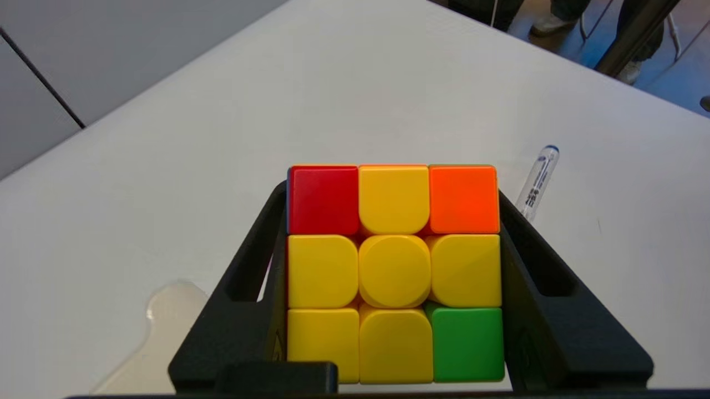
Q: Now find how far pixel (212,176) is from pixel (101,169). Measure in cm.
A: Approximately 9.5 centimetres.
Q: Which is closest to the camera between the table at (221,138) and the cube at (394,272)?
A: The cube.
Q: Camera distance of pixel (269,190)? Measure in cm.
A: Approximately 29.6 centimetres.
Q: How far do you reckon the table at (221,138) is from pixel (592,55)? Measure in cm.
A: Approximately 190.3 centimetres.
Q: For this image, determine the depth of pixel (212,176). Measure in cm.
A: Approximately 30.1 centimetres.
